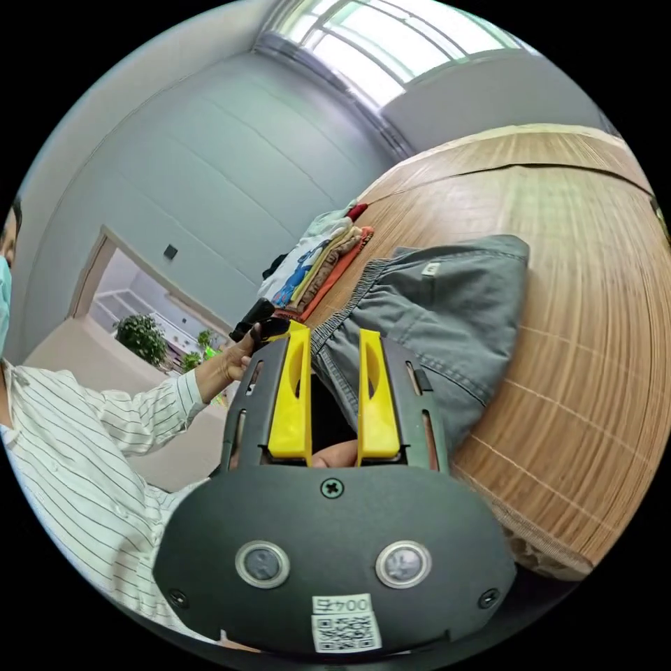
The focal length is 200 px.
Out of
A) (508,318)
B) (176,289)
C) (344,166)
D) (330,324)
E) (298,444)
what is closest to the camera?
(298,444)

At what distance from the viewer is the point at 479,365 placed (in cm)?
16.7

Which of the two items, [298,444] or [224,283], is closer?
[298,444]

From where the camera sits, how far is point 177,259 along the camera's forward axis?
4.294 feet

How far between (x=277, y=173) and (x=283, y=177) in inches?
2.87

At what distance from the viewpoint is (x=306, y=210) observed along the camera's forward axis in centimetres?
169.6

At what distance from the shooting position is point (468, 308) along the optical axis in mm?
208

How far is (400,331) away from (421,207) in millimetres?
542

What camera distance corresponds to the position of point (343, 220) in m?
0.604

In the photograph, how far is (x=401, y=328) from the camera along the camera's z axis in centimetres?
25.2

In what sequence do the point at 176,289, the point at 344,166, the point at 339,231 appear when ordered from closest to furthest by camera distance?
the point at 339,231 < the point at 176,289 < the point at 344,166

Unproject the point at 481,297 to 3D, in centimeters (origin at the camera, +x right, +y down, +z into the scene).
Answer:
(17.5, -5.4, 19.6)

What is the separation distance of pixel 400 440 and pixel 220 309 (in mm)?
1967

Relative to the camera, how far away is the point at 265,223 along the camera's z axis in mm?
1576

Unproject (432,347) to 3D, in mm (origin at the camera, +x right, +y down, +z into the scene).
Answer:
(109, 6, 211)

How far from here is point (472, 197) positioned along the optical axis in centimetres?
36.9

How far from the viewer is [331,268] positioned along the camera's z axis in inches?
24.50

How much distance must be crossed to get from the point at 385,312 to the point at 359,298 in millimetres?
84

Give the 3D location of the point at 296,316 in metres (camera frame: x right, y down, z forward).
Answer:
(-0.137, -0.084, 0.627)

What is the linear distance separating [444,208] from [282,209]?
169.1 cm

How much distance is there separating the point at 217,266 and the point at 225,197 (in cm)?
66.2

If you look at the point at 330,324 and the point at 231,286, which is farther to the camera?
the point at 231,286

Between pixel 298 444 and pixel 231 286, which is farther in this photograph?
pixel 231 286
